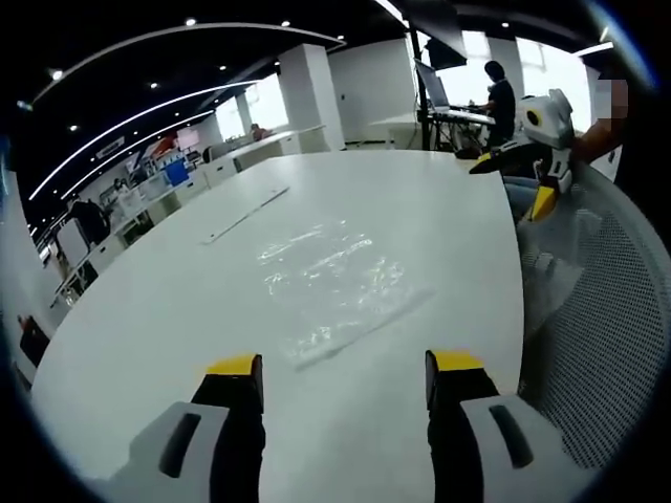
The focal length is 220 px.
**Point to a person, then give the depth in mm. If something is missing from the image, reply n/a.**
<500, 101>, 1364 mm

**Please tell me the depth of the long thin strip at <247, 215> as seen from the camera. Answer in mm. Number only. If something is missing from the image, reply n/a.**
526

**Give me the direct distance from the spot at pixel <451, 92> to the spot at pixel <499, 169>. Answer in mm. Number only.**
3757

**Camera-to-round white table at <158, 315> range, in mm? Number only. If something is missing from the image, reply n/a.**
276

